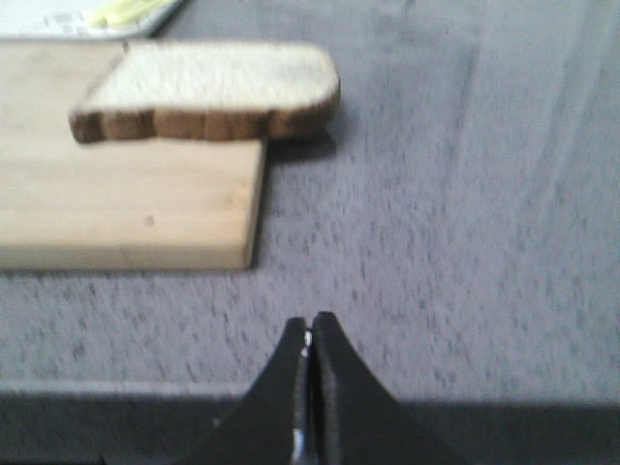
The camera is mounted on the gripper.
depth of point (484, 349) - 16.8 cm.
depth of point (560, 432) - 15.6 cm.
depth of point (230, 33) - 47.4 cm.
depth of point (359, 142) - 28.9 cm.
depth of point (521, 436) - 15.7 cm.
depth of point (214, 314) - 18.0 cm.
